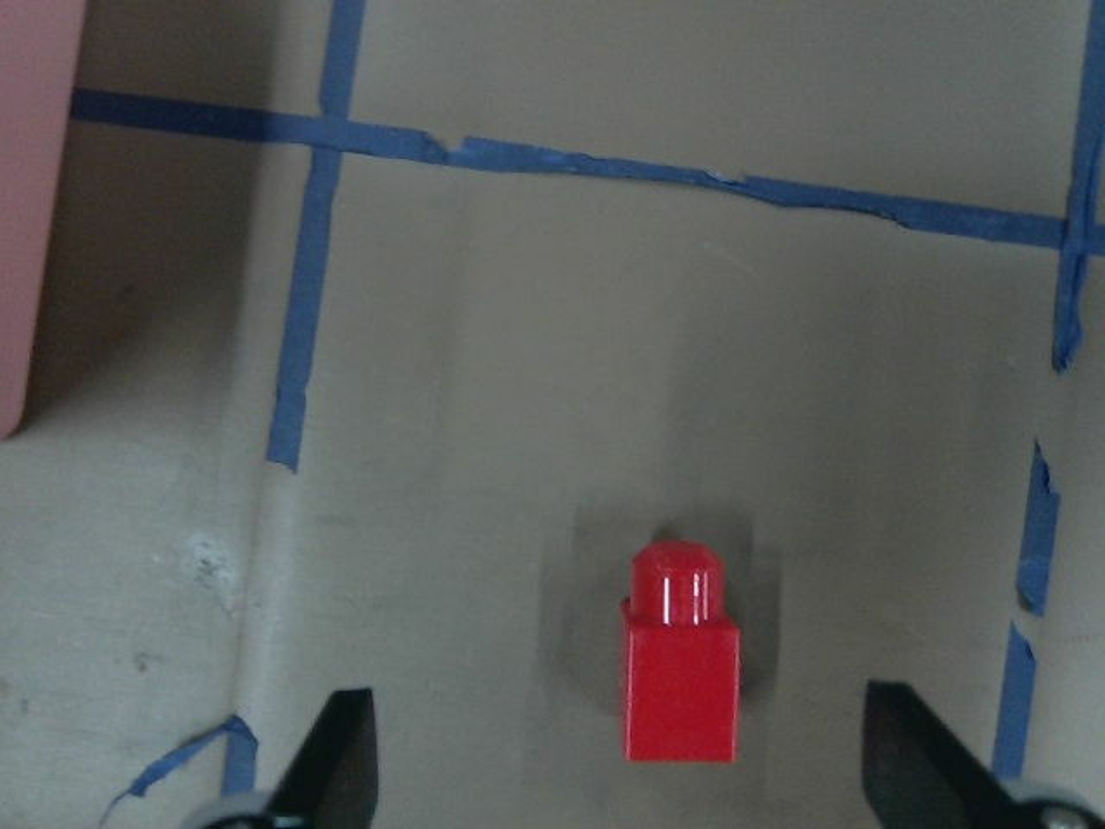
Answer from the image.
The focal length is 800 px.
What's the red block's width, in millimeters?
31 mm
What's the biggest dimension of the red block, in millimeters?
60 mm
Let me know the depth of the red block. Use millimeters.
221 mm
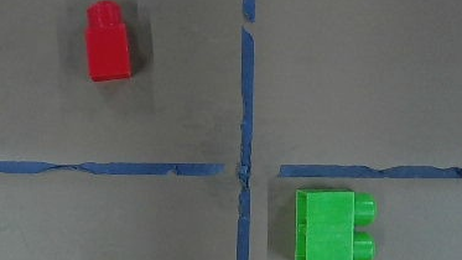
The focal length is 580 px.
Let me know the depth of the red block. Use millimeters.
431 mm
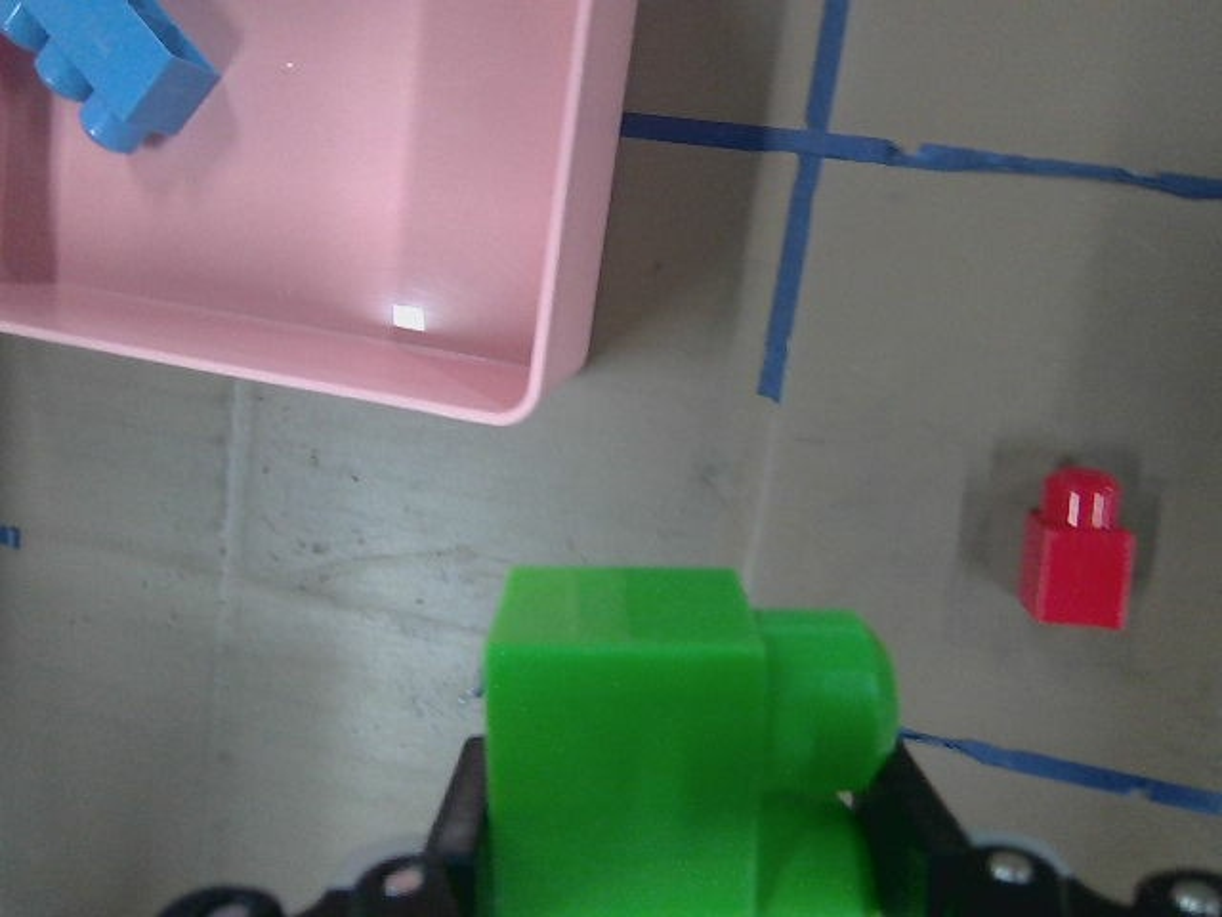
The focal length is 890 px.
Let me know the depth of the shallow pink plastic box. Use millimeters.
399 mm
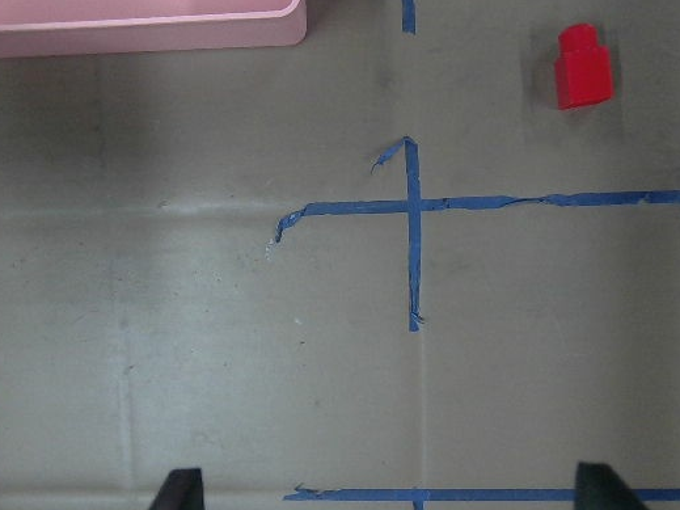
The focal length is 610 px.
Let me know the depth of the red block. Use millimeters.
440 mm
